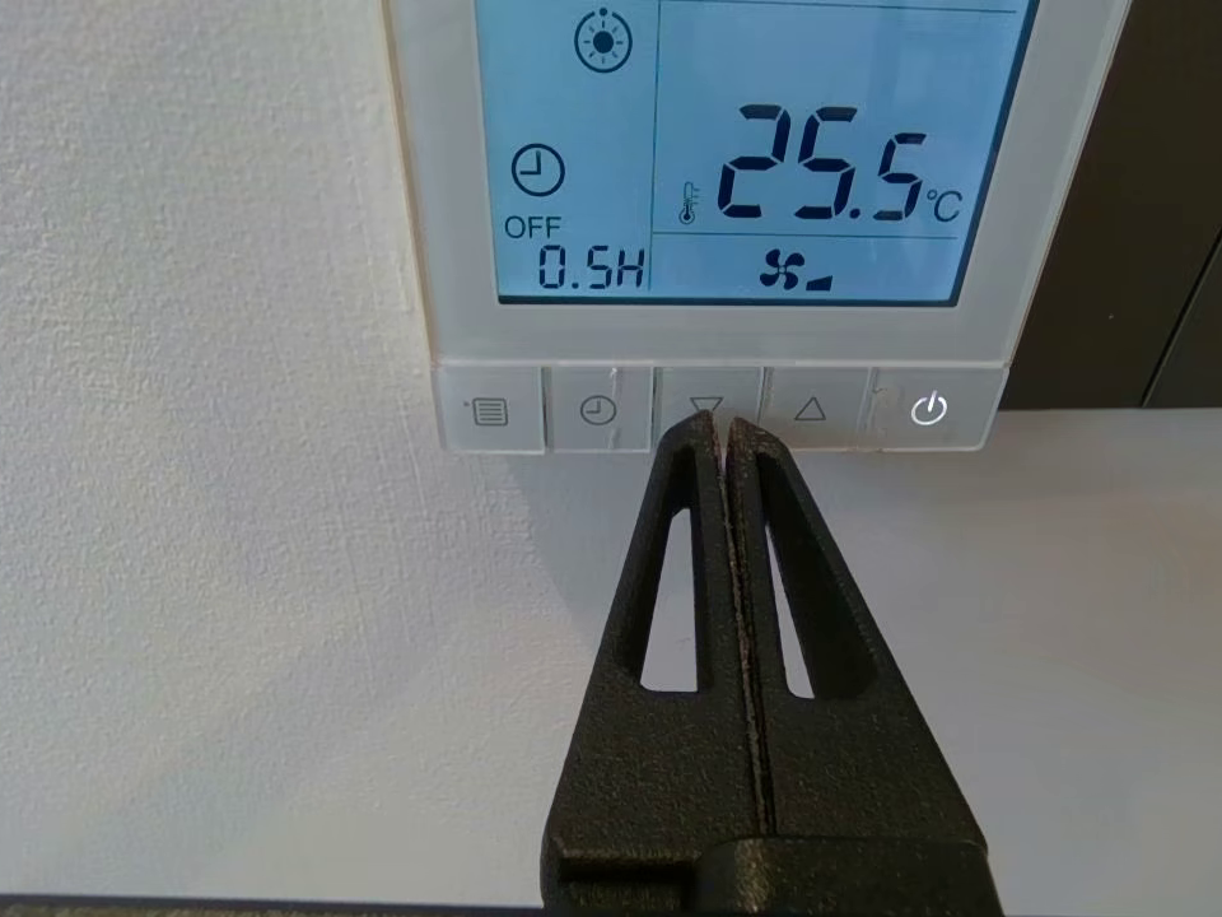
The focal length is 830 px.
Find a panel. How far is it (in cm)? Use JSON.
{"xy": [717, 334], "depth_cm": 11.2}
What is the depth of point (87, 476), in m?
0.139
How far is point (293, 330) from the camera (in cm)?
12.6
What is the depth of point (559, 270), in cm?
10.6
